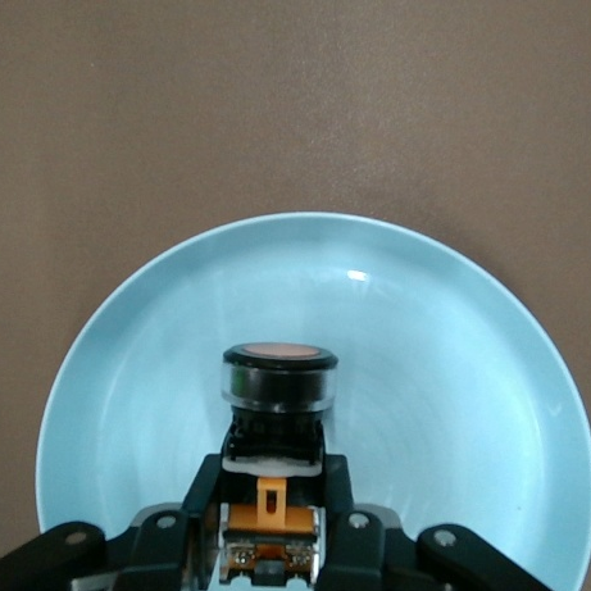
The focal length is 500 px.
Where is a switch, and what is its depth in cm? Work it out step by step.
Pixel: (280, 398)
Edge pixels: (222, 462), (322, 465)
Size in the image = sqrt((322 - 222)**2 + (465 - 462)**2) = 100 px
Actual size ~ 2.8 cm
Distance = focal length * actual size / size in the image = 500 * 2.8 / 100 = 14.0 cm
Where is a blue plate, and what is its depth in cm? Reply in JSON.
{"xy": [455, 372], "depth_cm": 17.3}
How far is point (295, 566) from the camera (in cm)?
14.1
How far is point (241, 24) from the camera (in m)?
0.17
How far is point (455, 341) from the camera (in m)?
0.17
